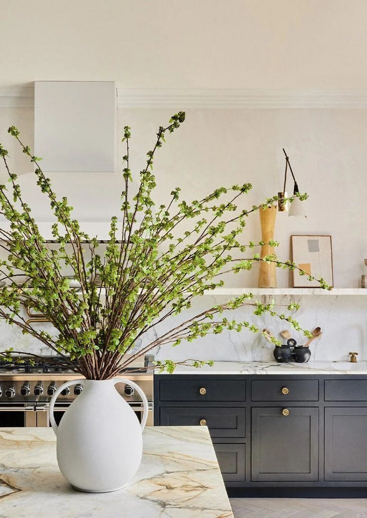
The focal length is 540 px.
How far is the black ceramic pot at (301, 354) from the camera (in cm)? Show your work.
Opposite edges: (292, 354), (311, 354)
Real size ≈ 13.8 cm
Apparent size = 311 - 292 = 19 px
Distance = focal length × real size / apparent size = 540 × 13.8 / 19 = 392.2 cm
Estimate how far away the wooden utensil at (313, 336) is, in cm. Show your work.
Opposite edges: (321, 328), (304, 345)
Real size ≈ 18.4 cm
Apparent size = √((321 - 304)² + (345 - 328)²) = 24 px
Distance = focal length × real size / apparent size = 540 × 18.4 / 24 = 414.0 cm
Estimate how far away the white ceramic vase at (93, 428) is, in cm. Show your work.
Opposite edges: (98, 380), (98, 493)
Real size ≈ 27.6 cm
Apparent size = 493 - 380 = 113 px
Distance = focal length × real size / apparent size = 540 × 27.6 / 113 = 131.9 cm
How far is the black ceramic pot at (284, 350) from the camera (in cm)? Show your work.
Opposite edges: (288, 339), (287, 363)
Real size ≈ 17.0 cm
Apparent size = √((288 - 287)² + (363 - 339)²) = 24 px
Distance = focal length × real size / apparent size = 540 × 17.0 / 24 = 382.5 cm
